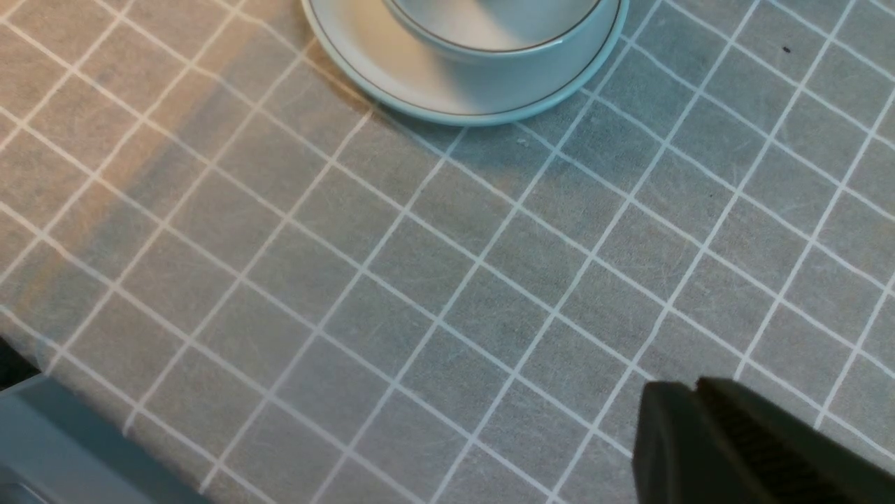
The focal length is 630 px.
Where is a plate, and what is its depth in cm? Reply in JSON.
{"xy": [445, 89], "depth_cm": 34.2}
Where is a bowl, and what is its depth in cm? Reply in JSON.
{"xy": [480, 30], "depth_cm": 30.8}
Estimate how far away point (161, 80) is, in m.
0.344
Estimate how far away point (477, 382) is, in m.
0.326
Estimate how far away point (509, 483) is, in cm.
31.8
